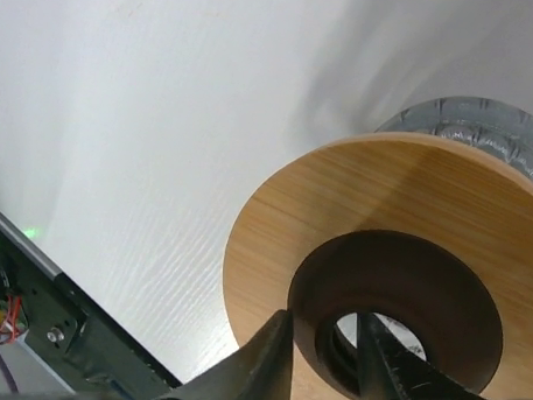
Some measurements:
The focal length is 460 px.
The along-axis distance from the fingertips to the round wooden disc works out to 1 cm.
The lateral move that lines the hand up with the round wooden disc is 3 cm right.
